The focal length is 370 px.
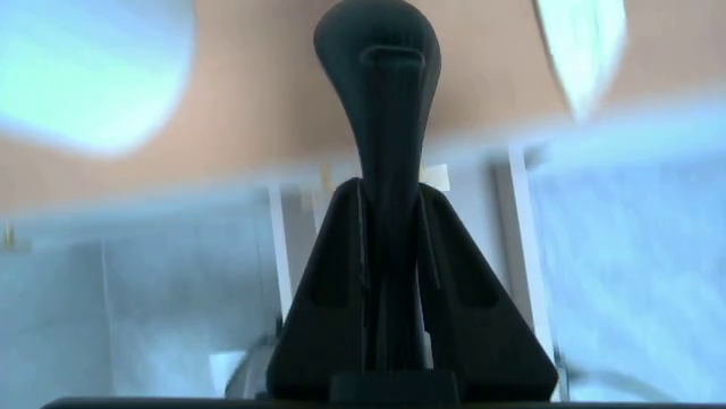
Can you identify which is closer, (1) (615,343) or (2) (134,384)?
(1) (615,343)

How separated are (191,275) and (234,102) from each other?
1.019 metres

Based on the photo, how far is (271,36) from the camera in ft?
0.824

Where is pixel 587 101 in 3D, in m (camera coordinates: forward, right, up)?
(0.213, 0.130, 0.059)

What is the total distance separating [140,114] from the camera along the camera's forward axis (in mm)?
268

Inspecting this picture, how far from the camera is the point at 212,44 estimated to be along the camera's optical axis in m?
0.261

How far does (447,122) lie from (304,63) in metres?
0.102

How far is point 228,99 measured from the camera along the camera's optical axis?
25.7cm

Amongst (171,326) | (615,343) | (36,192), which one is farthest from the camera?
(171,326)

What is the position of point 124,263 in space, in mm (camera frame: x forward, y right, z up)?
(1183, -767, -190)

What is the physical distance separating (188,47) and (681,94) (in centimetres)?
30.8

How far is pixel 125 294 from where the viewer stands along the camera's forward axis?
1.183m

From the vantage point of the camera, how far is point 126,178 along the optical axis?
10.81 inches

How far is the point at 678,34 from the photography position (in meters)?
0.202

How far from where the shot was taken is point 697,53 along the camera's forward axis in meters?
0.200

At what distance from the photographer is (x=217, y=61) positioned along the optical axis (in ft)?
0.851

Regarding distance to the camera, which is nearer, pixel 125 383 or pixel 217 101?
pixel 217 101

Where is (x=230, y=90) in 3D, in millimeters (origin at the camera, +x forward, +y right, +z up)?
(257, -92, 79)

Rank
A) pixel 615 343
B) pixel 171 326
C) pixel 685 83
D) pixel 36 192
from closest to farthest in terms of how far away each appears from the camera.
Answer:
pixel 685 83
pixel 36 192
pixel 615 343
pixel 171 326

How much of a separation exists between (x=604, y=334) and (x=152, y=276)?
4.115 feet

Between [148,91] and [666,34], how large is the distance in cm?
32.8

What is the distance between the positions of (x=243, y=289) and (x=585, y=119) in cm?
103.5
